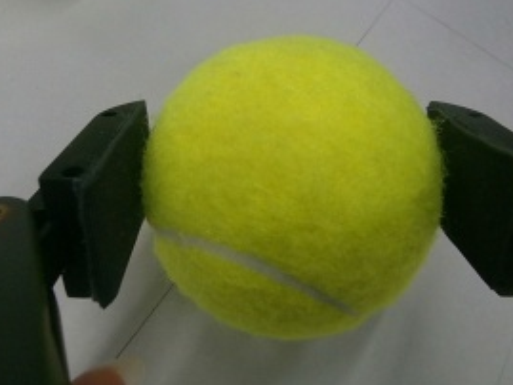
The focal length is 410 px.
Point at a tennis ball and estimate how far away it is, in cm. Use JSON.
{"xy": [290, 178], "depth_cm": 7.6}
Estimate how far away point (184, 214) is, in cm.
8.3
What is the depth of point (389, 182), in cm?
8.0
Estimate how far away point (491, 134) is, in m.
0.088
